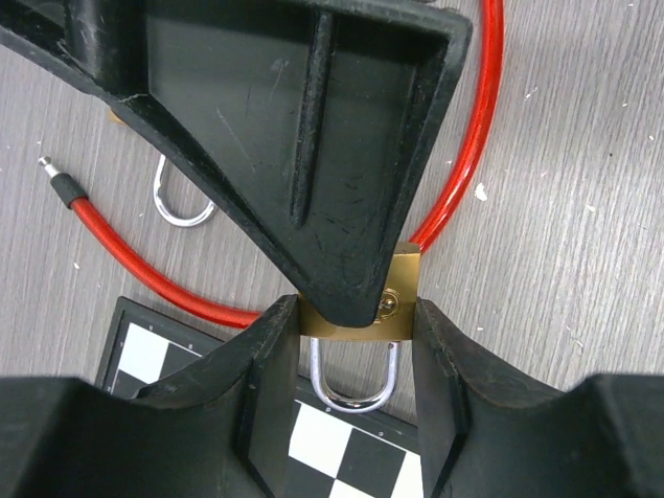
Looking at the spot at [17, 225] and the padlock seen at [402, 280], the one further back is the spot at [17, 225].
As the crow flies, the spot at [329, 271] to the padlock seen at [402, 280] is 3.0 centimeters.
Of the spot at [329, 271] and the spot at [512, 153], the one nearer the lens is the spot at [329, 271].
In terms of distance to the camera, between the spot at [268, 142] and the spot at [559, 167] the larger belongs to the spot at [559, 167].
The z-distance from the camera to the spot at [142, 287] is 35.7 centimeters.
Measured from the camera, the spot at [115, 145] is 36.8 centimeters away.
